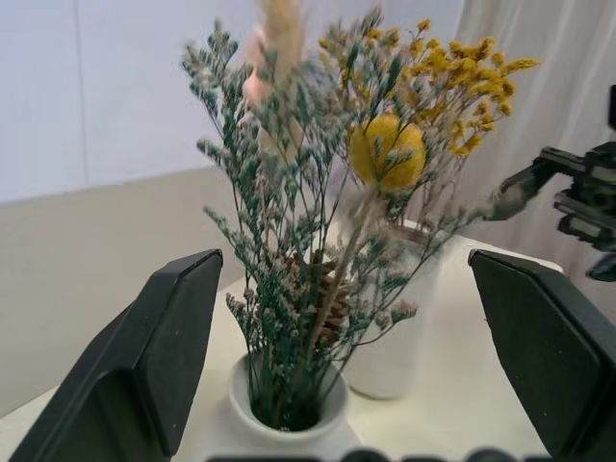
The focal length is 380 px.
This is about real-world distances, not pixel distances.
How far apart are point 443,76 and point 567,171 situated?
11.7cm

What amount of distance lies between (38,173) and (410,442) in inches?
23.72

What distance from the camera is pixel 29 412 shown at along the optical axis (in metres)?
0.271

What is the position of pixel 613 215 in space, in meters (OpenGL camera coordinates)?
(0.197, 0.011, -0.241)

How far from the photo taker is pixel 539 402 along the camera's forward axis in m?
0.075

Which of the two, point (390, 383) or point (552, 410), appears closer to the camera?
point (552, 410)

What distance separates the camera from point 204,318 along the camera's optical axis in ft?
0.289

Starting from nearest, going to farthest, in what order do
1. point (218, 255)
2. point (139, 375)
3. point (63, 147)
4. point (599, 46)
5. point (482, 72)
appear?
1. point (139, 375)
2. point (218, 255)
3. point (482, 72)
4. point (63, 147)
5. point (599, 46)

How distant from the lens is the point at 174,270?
0.080 meters

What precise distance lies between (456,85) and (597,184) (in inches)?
4.65

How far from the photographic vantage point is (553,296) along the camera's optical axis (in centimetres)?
7.1

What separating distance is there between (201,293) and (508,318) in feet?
0.229

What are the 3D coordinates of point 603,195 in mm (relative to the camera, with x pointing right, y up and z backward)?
(192, 24, -243)

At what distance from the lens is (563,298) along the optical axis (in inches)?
2.78

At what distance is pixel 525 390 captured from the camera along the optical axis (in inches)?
3.14

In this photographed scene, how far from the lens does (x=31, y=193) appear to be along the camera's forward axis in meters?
0.558

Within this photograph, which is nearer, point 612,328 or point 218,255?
point 612,328

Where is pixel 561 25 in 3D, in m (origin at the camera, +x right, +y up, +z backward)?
(0.760, 0.621, -1.122)

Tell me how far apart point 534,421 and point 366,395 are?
25.8 centimetres

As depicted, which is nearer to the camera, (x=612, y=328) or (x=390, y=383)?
(x=612, y=328)

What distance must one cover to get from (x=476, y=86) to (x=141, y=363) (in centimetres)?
23.4

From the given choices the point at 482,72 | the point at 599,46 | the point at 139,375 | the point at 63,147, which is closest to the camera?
the point at 139,375

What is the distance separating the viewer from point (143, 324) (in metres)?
0.065
